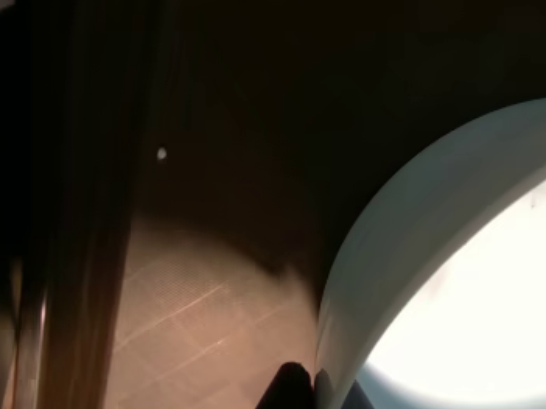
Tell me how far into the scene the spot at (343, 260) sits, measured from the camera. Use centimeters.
approximately 10.5 centimeters
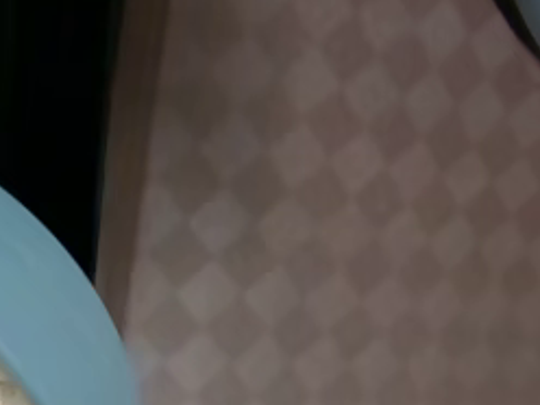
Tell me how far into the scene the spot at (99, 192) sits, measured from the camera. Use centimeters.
approximately 15.2 centimeters
